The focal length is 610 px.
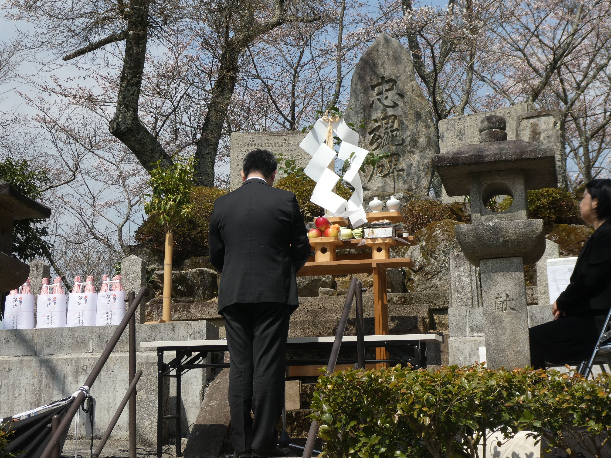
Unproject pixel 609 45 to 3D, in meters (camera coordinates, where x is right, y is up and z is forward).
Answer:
(7.52, 4.56, 15.08)

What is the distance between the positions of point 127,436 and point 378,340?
276 cm

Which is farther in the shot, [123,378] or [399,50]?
[399,50]

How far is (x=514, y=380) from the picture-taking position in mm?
2895

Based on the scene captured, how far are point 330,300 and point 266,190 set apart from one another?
3390mm

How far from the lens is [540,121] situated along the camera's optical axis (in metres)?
12.6

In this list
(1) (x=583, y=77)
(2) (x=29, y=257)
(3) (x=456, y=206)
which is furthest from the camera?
(1) (x=583, y=77)

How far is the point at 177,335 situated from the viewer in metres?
6.05

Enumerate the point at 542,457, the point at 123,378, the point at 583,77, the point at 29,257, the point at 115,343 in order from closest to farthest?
the point at 542,457 → the point at 115,343 → the point at 123,378 → the point at 29,257 → the point at 583,77

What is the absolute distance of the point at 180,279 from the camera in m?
8.91

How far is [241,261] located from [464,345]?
291 centimetres

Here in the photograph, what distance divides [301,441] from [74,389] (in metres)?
2.57

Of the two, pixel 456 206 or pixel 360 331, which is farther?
pixel 456 206

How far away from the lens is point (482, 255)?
4223 millimetres

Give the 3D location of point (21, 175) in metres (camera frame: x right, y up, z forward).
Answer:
(-5.49, 1.04, 11.78)

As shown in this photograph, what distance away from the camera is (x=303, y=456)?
10.0ft

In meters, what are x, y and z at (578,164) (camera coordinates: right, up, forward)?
(7.86, 1.87, 17.52)

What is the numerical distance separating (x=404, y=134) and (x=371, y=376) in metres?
9.72

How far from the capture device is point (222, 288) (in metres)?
3.70

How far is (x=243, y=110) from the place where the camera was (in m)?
18.1

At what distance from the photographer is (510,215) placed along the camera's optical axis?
14.0 ft

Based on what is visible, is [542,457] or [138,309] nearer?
[542,457]

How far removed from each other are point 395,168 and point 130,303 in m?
8.58
